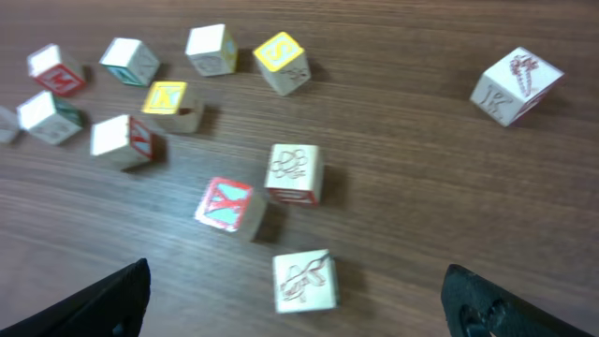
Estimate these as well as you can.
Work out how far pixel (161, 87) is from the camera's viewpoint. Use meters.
0.241 meters
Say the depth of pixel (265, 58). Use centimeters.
22.9 centimeters
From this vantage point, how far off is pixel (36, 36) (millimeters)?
363 millimeters
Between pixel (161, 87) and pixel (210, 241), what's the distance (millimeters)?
128 millimeters
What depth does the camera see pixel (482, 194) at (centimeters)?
18.8 centimeters
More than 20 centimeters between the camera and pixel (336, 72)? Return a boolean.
true
